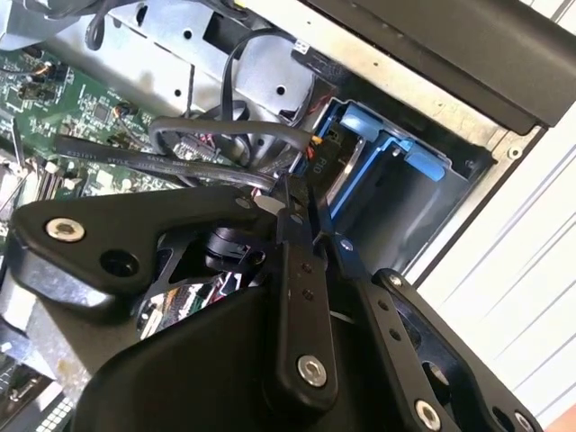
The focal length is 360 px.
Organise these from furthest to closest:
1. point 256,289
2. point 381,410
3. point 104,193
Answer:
1. point 104,193
2. point 256,289
3. point 381,410

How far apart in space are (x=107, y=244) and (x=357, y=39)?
0.354 ft

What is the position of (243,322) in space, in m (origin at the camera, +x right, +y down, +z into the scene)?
(-0.009, 0.023, 0.077)

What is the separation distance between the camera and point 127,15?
19.9cm

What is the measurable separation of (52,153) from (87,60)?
3.46 inches

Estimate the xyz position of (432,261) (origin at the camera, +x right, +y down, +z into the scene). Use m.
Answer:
(0.062, 0.020, 0.150)

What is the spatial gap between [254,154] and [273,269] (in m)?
0.222

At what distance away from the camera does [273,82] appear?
202 millimetres

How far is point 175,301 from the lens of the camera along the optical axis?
0.842ft

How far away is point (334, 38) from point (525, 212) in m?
0.261

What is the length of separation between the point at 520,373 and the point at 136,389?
0.409m

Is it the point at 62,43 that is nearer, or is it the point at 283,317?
the point at 283,317

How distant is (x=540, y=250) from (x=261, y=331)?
12.75 inches

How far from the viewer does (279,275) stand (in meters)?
0.088

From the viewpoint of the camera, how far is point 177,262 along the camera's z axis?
3.90 inches

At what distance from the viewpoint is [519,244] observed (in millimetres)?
309

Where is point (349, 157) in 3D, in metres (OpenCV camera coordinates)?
(0.028, -0.026, 0.159)

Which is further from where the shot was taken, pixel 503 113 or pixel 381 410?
pixel 503 113

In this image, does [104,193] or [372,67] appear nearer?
[372,67]

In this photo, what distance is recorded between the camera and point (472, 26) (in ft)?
0.394

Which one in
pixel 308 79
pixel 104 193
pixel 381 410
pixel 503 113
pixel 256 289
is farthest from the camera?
pixel 104 193

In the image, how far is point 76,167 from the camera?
317 mm

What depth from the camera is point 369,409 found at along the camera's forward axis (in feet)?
0.224
